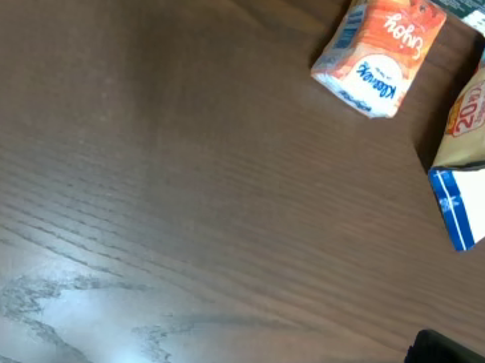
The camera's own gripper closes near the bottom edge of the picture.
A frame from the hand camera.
Which way, and how far, should the hand shift sideways to be centered on the snack bag at (x=367, y=67)?
A: right by 98 millimeters
B: left by 98 millimeters
A
In the wrist-mounted camera's picture, how far above or below the tool's aim does the snack bag at (x=367, y=67) appear?
A: down by 34 millimeters
B: up by 34 millimeters
B
How far is the snack bag at (x=367, y=67) from me, looking through this camera?
A: 873 millimeters
B: 247 millimeters
C: 464 millimeters
B
